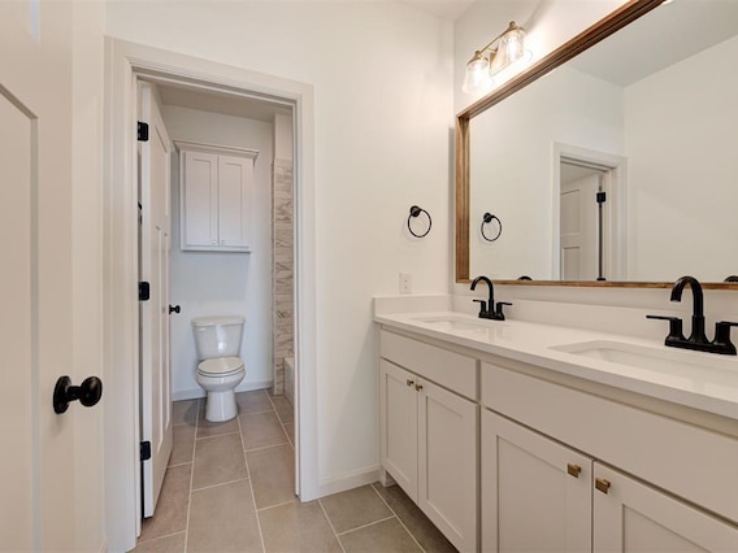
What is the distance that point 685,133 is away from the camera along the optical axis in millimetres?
1131

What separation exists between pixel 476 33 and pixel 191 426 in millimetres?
3120

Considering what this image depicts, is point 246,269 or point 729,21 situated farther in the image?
point 246,269

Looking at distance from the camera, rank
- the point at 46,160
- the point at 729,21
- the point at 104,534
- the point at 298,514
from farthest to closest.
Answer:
1. the point at 298,514
2. the point at 104,534
3. the point at 729,21
4. the point at 46,160

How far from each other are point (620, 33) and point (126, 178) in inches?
77.5

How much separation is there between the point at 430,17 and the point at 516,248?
1434mm

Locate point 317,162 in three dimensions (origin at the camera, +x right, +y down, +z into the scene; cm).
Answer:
(-26, -57, 165)

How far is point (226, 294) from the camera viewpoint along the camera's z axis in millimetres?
3018

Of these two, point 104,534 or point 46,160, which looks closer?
point 46,160

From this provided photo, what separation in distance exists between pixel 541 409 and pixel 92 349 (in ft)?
4.88

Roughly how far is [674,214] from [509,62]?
101 cm

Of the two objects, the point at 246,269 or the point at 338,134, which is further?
the point at 246,269

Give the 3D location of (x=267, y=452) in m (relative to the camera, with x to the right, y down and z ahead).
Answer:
(-0.64, 1.10, 2.04)

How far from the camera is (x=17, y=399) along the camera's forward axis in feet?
1.53

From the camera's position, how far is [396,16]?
6.08 ft

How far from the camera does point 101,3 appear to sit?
125 cm

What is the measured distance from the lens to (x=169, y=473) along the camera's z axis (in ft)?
5.92

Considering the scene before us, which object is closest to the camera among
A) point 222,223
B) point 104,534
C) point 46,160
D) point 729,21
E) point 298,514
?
point 46,160

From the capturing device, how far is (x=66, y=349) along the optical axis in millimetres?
638

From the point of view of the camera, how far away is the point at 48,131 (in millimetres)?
563

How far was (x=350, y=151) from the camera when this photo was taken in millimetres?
1734

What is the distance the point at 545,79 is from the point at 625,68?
1.14ft

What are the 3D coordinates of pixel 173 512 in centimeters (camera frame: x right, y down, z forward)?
(-92, 111, 151)
